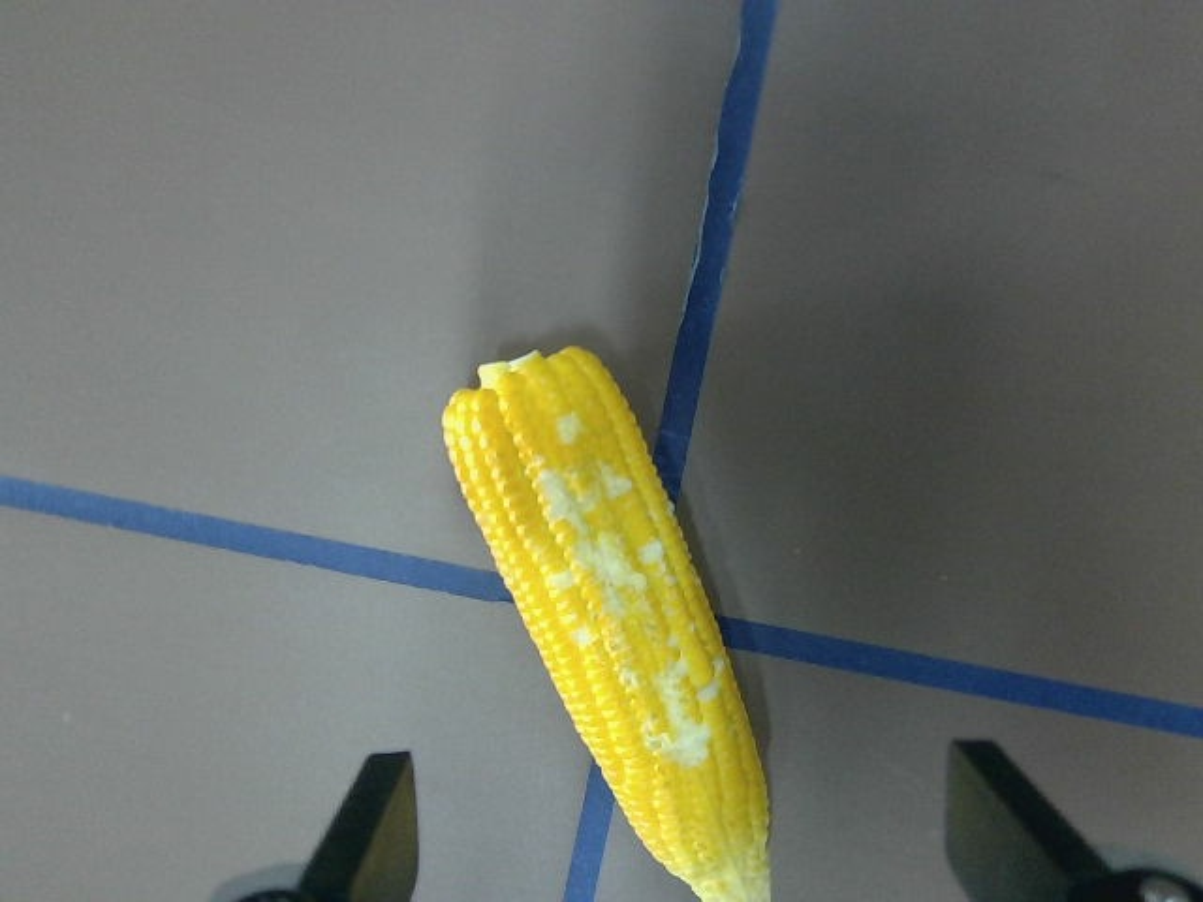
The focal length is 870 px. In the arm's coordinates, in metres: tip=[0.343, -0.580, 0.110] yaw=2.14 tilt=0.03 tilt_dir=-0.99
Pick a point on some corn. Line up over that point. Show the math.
Corn: pixel (602, 639)
Where the gripper would land: (663, 643)
Error right in the image ≈ -0.016 m
Error up in the image ≈ 0.001 m
Image right, in the arm's axes = (cos(yaw), sin(yaw)) = (cos(2.14), sin(2.14)) = (-0.539, 0.842)
Image up, in the arm's axes = (-sin(yaw), cos(yaw)) = (-0.842, -0.539)
Move = error right · image right + error up · image up = -0.016 · (-0.539, 0.842) + 0.001 · (-0.842, -0.539) = (0.008, -0.014) m
Goal = tip + move = (0.343, -0.580) + (0.008, -0.014) = (0.351, -0.594) m
Length of the move = √(0.008² + (-0.014)²) = 0.016 m
Lined up before moving (within 0.02 m)? 0.016 < 0.02, so yes
